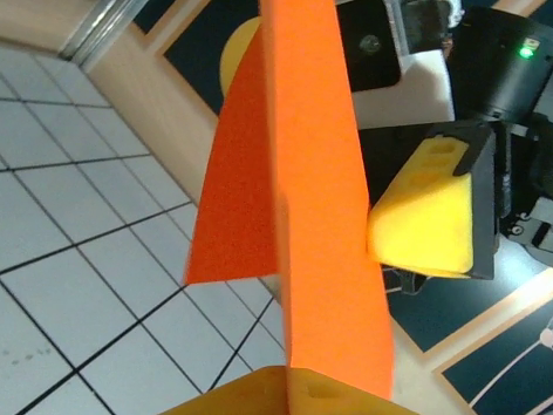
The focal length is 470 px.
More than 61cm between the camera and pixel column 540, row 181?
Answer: No
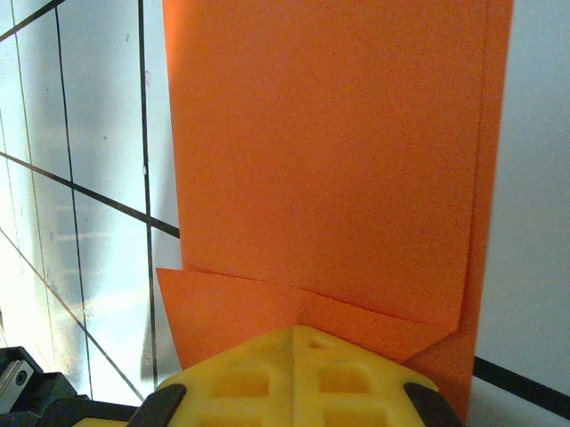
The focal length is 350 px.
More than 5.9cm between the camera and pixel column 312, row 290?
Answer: Yes
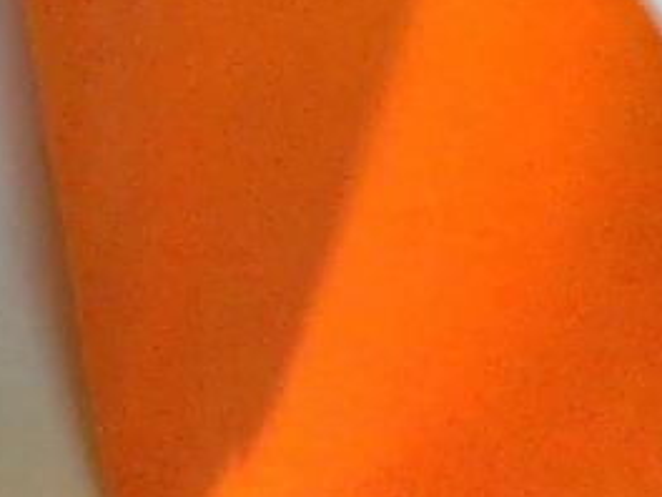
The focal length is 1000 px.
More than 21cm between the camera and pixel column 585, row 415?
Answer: No
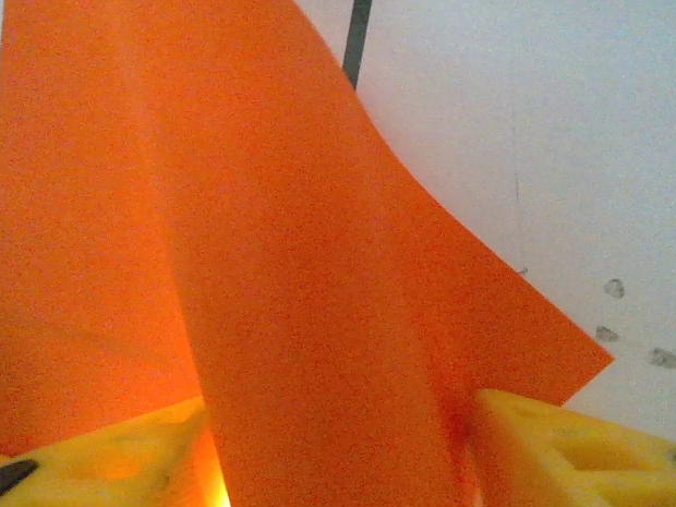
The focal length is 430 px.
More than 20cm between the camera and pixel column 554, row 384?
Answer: No
